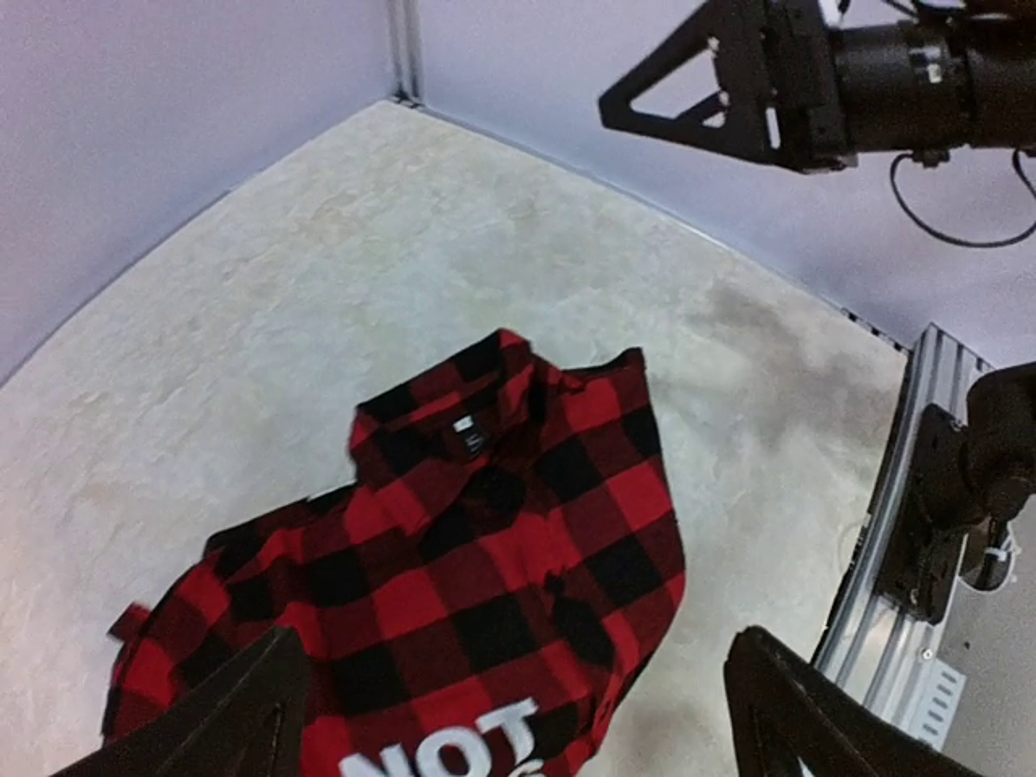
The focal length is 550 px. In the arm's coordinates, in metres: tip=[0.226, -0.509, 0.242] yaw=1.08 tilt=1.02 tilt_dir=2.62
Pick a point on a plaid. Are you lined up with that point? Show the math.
Plaid: pixel (491, 575)
Spot straight below the gripper: (495, 692)
Error right in the picture: about -0.003 m
Error up in the picture: about 0.067 m
Picture right, in the arm's axes = (cos(yaw), sin(yaw)) = (cos(1.08), sin(1.08)) = (0.471, 0.882)
Picture up, in the arm's axes = (-sin(yaw), cos(yaw)) = (-0.882, 0.471)
Move = error right * picture right + error up * picture up = -0.003 * (0.471, 0.882) + 0.067 * (-0.882, 0.471) = (-0.061, 0.029) m
Goal = tip + move = (0.226, -0.509) + (-0.061, 0.029) = (0.165, -0.480) m
Length of the move = sqrt((-0.061)^2 + 0.029^2) = 0.068 m
Lined up (within 0.02 m)? 0.068 >= 0.02, so no
